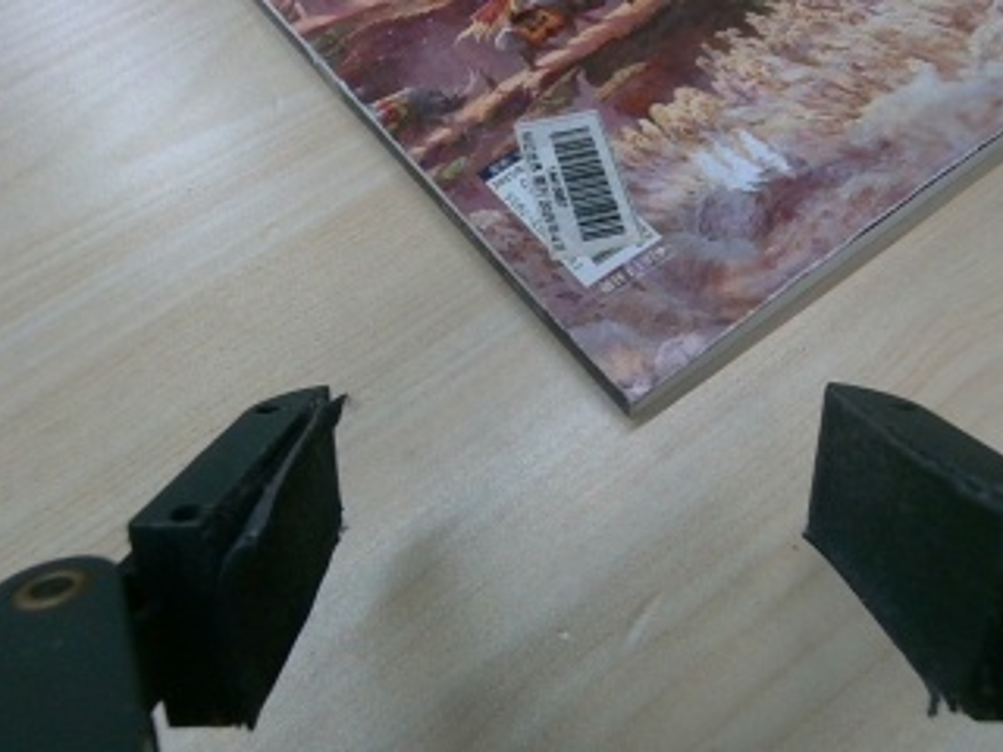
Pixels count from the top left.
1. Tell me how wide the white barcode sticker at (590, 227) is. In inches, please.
0.7 in or so.
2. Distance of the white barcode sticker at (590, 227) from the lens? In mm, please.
About 142 mm.
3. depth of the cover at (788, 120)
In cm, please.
About 15.1 cm.
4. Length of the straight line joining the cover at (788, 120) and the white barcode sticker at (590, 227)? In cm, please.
roughly 5.3 cm
